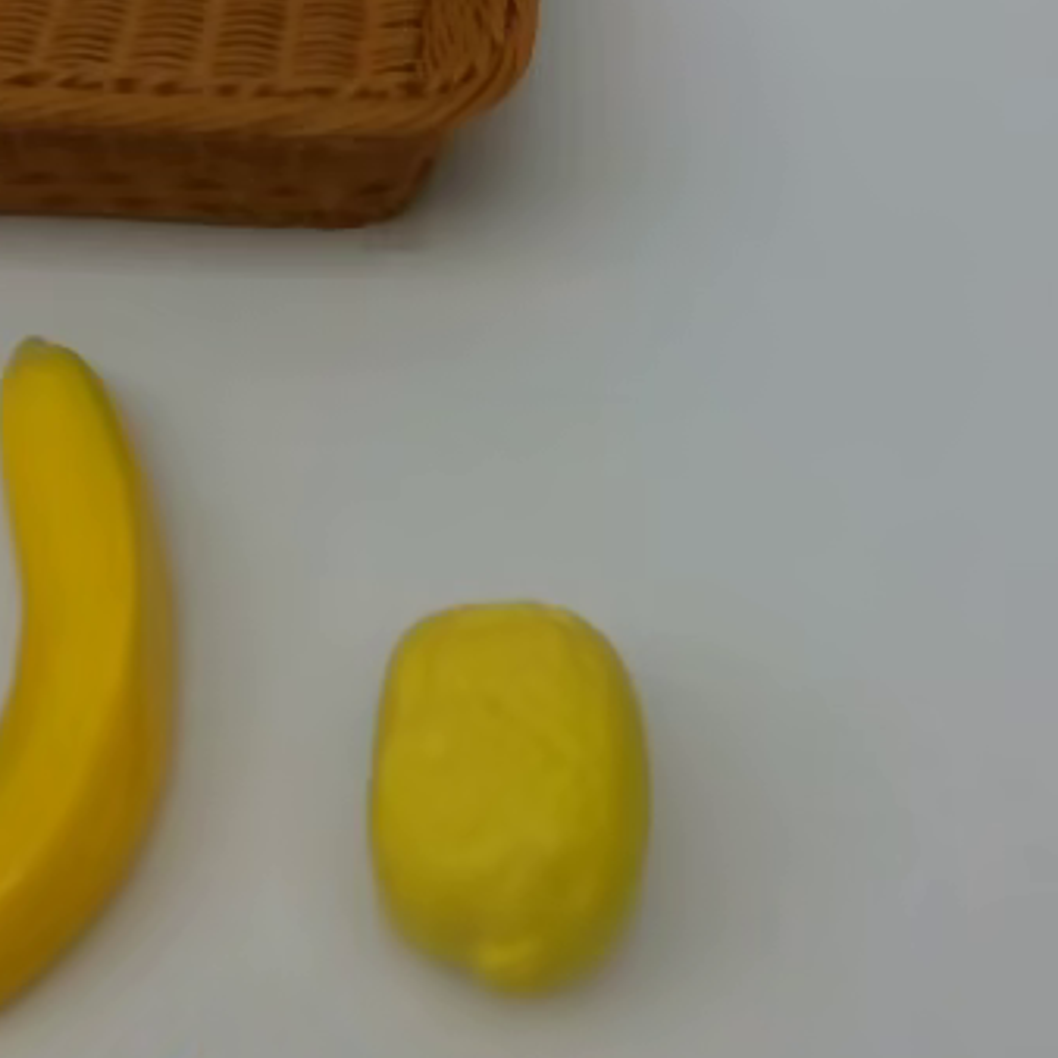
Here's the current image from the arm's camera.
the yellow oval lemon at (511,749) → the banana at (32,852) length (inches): 4.0
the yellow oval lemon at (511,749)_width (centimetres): 5.4
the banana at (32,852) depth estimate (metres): 0.386
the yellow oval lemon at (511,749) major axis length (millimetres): 78
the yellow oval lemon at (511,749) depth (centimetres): 37.3
